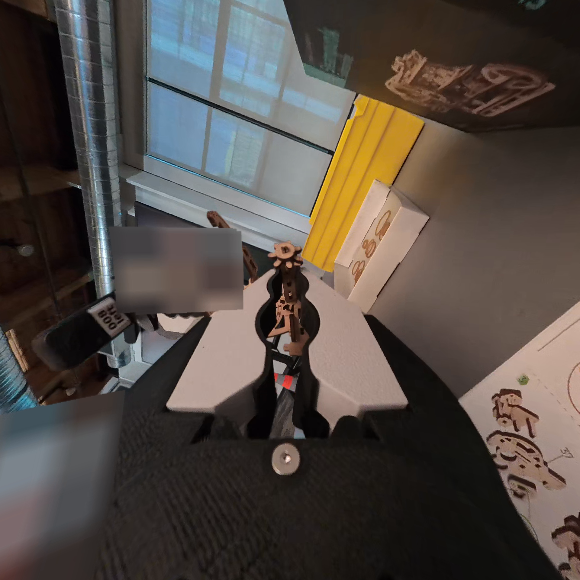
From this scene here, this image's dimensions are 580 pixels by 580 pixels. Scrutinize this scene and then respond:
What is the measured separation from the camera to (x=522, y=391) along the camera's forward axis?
0.117m

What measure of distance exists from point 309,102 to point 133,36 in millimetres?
1683

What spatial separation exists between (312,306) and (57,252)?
3917 millimetres

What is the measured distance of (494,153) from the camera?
0.195m

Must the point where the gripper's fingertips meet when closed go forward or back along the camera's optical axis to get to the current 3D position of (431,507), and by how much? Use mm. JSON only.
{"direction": "back", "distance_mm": 110}

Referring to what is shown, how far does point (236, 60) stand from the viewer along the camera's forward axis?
7.472 ft

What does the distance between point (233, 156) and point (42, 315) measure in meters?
3.005

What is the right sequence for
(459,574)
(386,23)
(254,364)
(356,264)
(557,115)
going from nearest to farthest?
(459,574) < (254,364) < (386,23) < (557,115) < (356,264)

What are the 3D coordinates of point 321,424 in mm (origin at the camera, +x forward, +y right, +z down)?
(326, 42, 181)

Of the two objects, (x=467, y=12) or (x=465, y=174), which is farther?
(x=465, y=174)

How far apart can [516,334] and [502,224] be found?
0.080m

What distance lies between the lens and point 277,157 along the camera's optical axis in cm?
264.4

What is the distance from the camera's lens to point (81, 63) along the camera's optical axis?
1792mm

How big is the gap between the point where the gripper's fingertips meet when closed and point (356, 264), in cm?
32.4

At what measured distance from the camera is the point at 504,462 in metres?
0.114

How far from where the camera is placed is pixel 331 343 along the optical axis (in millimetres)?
83

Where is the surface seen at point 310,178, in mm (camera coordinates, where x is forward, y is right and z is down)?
(2701, 226, -1239)

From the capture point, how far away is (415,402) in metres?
0.065

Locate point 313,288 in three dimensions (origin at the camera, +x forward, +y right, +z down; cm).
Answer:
(11.1, 1.1, 0.0)

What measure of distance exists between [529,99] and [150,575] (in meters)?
0.215

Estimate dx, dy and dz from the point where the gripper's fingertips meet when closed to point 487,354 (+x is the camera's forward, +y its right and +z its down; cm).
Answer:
(-1.2, 11.6, 5.1)

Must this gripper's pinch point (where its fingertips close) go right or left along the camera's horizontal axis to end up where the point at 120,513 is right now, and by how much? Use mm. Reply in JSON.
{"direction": "left", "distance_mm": 28}

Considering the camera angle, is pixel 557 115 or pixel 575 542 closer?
pixel 575 542

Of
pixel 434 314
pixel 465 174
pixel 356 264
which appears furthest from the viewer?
pixel 356 264

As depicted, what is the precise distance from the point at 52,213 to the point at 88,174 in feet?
2.845

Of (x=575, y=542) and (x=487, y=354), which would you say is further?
(x=487, y=354)

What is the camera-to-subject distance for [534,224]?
0.141m
